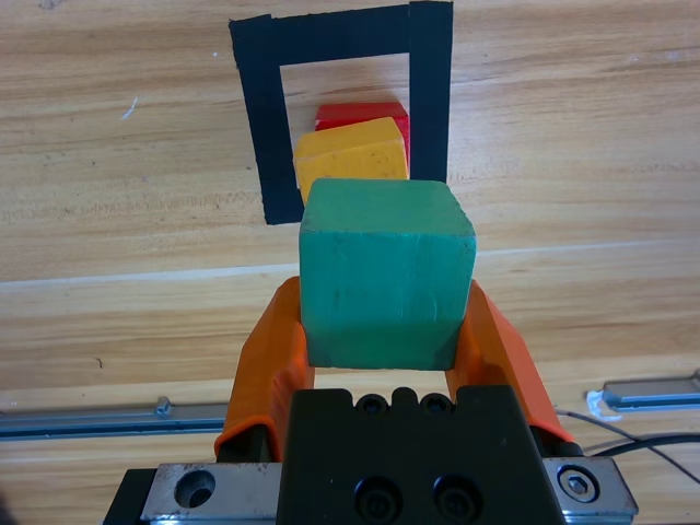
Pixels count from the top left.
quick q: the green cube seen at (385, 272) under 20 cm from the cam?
yes
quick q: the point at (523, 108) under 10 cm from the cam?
no
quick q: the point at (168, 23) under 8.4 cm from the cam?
no
